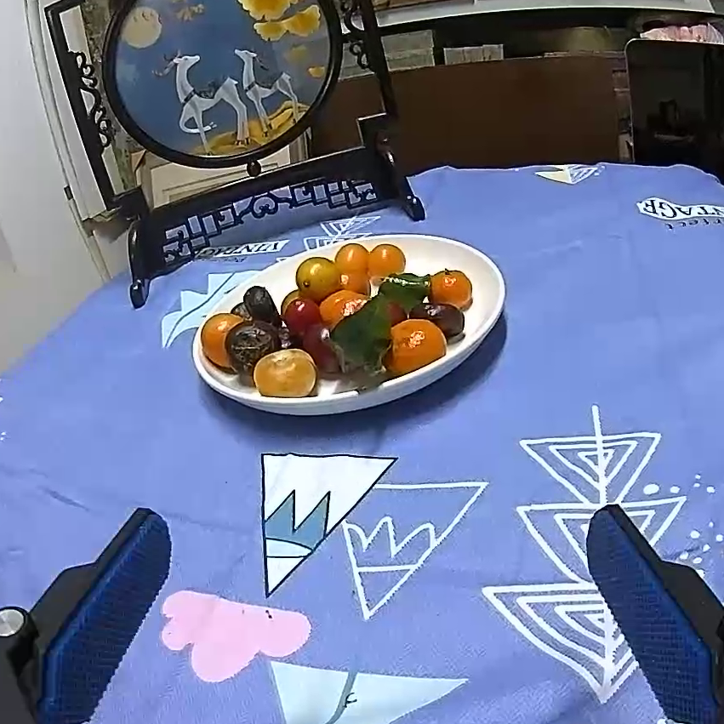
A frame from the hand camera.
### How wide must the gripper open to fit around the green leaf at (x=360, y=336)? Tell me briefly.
Approximately 3.8cm.

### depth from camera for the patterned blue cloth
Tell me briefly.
Approximately 18.7cm.

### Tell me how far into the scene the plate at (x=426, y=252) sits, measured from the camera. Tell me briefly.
Its depth is about 49.5cm.

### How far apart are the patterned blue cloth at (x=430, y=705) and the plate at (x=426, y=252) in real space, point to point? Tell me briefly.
approx 39.9cm

